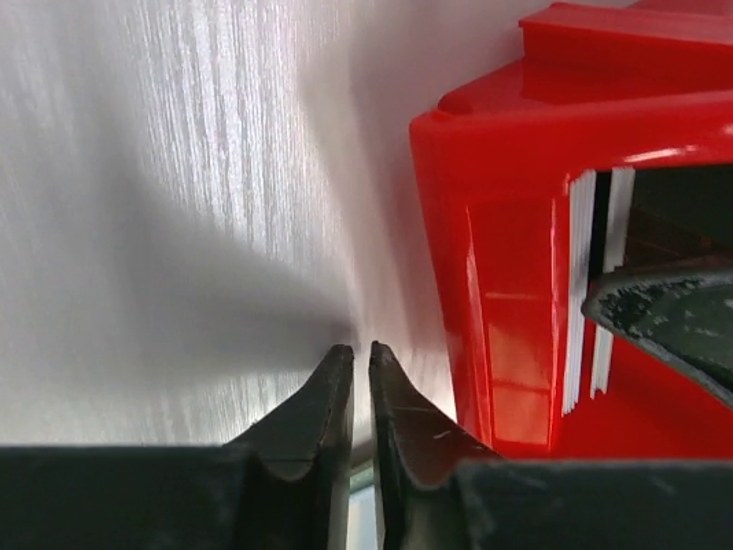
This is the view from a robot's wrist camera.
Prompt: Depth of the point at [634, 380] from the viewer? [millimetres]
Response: 163 mm

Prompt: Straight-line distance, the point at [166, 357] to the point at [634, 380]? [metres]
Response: 0.135 m

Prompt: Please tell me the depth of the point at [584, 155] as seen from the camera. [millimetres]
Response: 88 mm

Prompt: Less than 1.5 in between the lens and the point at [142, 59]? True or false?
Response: false

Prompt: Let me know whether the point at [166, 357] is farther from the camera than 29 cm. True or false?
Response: false

